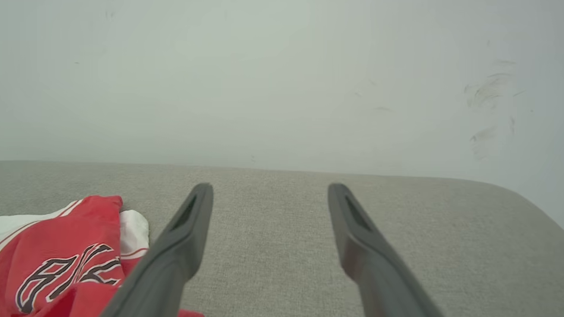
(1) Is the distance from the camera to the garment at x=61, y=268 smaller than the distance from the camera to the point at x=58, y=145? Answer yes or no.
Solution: Yes
